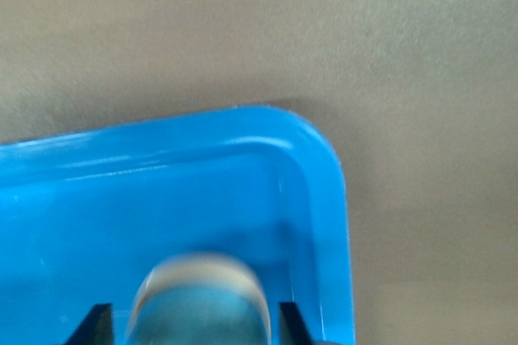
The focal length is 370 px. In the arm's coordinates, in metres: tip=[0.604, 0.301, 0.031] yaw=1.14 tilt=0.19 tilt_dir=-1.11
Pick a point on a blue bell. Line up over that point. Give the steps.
Blue bell: at (199, 318)
Where the gripper would land: (194, 316)
Error right in the image ≈ 0.006 m
Error up in the image ≈ 0.011 m
Image right, in the arm's axes = (cos(yaw), sin(yaw)) = (cos(1.14), sin(1.14)) = (0.418, 0.909)
Image up, in the arm's axes = (-sin(yaw), cos(yaw)) = (-0.909, 0.418)
Move = error right × image right + error up × image up = 0.006 × (0.418, 0.909) + 0.011 × (-0.909, 0.418) = (-0.007, 0.010) m
Goal = tip + move = (0.604, 0.301) + (-0.007, 0.010) = (0.597, 0.311) m
Length of the move = √((-0.007)² + 0.010²) = 0.012 m
Lined up already (within 0.02 m)? 0.012 < 0.02, so yes
